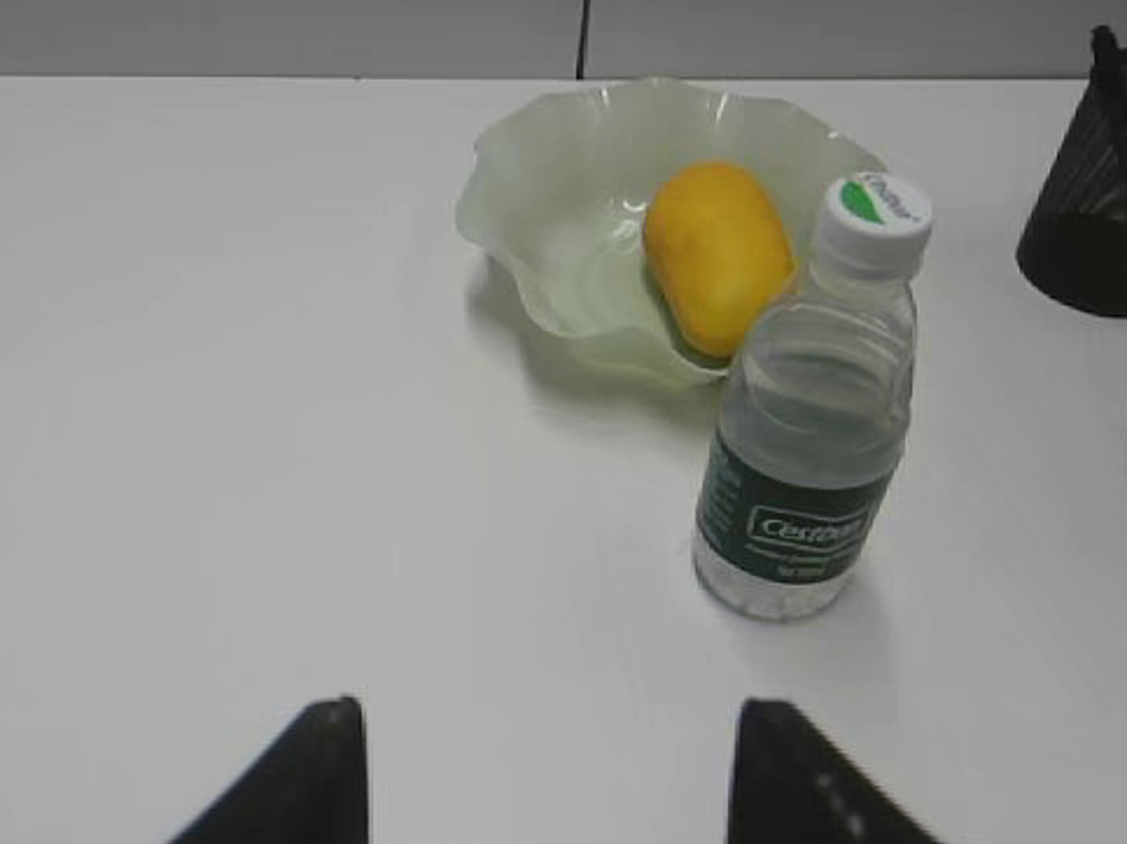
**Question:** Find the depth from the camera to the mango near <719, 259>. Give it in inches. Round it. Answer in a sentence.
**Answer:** Relative to the camera, the mango near <719, 259> sits at a depth of 20 in.

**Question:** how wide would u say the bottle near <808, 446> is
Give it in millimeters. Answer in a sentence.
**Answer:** The estimated width of the bottle near <808, 446> is 57 mm.

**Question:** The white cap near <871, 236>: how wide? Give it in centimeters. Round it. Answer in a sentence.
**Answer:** The white cap near <871, 236> is approximately 3 cm in width.

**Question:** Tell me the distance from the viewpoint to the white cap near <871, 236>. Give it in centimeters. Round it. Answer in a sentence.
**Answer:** The camera is separated from the white cap near <871, 236> by 32 cm.

